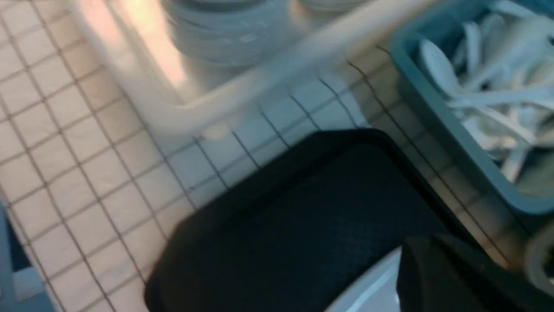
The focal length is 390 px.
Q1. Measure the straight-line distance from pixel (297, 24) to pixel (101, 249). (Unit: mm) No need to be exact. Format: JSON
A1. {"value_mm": 334}

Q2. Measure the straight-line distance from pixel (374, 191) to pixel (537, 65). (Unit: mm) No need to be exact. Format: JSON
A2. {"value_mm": 218}

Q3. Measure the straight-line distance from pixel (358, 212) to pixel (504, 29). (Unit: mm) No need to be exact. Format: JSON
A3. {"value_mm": 249}

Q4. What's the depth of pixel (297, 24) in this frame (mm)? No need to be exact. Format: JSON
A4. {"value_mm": 471}

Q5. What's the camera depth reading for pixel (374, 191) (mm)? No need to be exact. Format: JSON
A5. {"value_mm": 427}

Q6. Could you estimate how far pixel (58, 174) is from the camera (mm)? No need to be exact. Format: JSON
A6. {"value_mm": 427}

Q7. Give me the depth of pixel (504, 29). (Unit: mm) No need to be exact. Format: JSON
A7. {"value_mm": 421}

